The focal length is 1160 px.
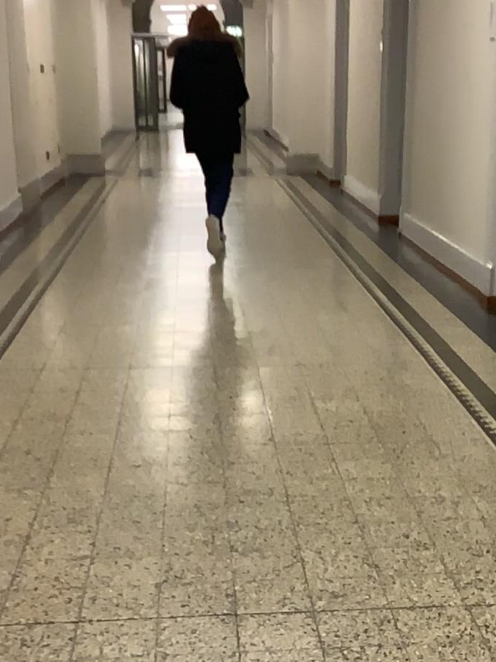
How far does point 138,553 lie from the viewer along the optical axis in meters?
3.27

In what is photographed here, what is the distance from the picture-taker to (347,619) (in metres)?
2.86

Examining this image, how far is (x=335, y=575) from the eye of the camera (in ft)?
10.2

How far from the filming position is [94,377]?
5008mm

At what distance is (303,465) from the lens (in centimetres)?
396

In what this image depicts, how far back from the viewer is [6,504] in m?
3.63
